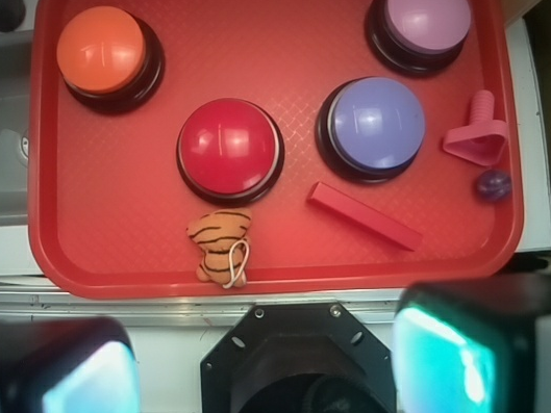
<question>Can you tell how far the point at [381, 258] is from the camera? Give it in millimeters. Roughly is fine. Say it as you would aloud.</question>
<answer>Two hundred ninety millimetres</answer>
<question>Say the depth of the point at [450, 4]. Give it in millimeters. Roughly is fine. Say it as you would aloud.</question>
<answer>Two hundred sixty-five millimetres</answer>
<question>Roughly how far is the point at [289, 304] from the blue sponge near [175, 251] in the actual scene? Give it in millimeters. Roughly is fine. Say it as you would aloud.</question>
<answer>Not found</answer>
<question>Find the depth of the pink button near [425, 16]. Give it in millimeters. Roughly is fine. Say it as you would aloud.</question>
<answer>Two hundred sixty-six millimetres</answer>
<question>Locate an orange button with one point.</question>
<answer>[103, 53]</answer>
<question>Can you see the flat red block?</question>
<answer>Yes</answer>
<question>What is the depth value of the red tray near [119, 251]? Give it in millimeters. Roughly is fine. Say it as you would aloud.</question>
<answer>Two hundred eighty-five millimetres</answer>
